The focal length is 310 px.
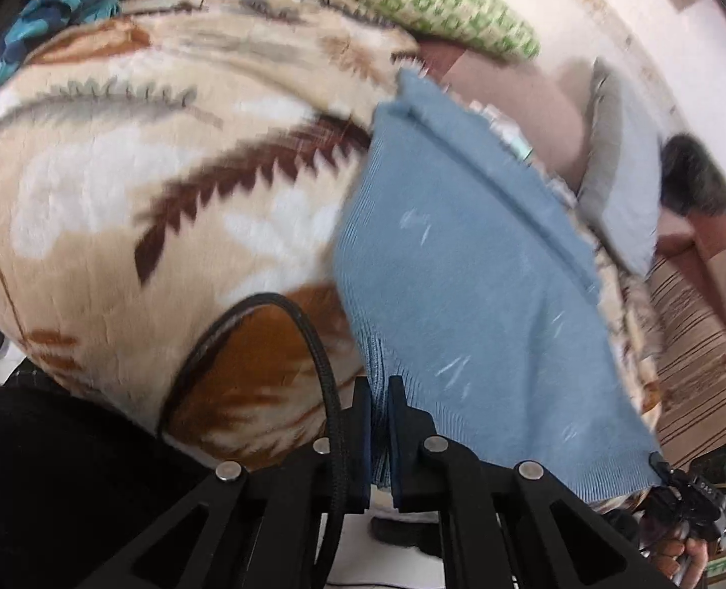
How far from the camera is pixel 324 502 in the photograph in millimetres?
63

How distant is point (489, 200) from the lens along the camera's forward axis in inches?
12.93

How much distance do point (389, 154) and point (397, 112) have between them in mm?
109

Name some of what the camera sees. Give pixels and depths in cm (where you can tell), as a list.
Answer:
- black cable (323, 362)
- blue-turquoise cloth (48, 14)
- striped sofa (701, 362)
- green patterned pillow (415, 5)
- pink pillow (520, 106): 55.1 cm
- blue knitted sweater (475, 272): 24.8 cm

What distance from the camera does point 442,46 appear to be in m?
0.503

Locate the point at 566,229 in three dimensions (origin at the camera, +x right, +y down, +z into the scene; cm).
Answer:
(37.2, -12.3, 47.3)

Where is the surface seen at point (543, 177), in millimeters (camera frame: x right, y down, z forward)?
(406, -270, 582)

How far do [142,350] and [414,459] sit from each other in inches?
5.08

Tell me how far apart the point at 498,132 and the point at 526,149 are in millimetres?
86

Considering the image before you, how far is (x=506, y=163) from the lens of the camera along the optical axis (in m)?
0.427

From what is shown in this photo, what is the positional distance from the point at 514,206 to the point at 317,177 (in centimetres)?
29.6

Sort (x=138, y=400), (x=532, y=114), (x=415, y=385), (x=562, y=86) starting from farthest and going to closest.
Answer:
(x=562, y=86) > (x=532, y=114) > (x=415, y=385) > (x=138, y=400)

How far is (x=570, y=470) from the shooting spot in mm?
225

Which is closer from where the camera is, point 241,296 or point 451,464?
point 451,464

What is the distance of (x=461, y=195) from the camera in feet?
0.964

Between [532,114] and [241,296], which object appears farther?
[532,114]

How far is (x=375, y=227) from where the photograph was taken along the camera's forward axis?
0.205 metres

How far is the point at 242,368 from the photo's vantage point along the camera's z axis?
0.138 meters
